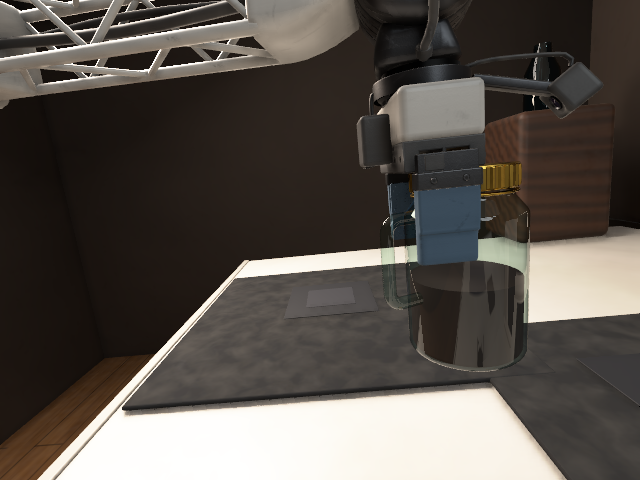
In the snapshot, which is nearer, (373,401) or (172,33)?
(172,33)

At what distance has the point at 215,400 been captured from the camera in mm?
470

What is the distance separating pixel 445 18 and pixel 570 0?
2560 millimetres

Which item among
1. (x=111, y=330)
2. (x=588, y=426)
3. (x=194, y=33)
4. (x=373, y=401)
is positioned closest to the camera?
(x=194, y=33)

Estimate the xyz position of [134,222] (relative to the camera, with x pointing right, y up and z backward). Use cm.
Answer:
(-124.5, 11.7, -227.9)

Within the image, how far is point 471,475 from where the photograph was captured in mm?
330

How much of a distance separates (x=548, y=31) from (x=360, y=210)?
4.992 feet

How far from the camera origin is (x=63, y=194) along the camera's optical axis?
2238mm

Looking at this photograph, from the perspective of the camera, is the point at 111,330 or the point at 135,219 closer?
the point at 135,219

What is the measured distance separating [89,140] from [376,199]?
1.89 metres

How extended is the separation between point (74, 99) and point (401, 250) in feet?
7.37

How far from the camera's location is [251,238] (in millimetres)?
2285

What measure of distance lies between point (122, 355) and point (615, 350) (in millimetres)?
2803

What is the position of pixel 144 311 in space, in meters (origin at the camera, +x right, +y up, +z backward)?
(-1.241, -0.506, -2.401)

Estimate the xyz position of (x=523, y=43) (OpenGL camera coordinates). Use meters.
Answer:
(1.214, 1.173, -2.026)

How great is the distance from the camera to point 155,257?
2323 mm

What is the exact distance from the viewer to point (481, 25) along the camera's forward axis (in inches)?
79.20

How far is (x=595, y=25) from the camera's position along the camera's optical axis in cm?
140.0

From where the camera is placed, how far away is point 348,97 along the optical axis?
2103 mm

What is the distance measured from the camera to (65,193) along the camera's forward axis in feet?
7.38

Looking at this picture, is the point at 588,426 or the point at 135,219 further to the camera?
the point at 135,219

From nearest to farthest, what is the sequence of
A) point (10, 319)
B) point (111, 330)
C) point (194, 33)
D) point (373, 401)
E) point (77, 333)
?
point (194, 33)
point (373, 401)
point (10, 319)
point (77, 333)
point (111, 330)

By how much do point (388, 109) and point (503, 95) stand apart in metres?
2.27
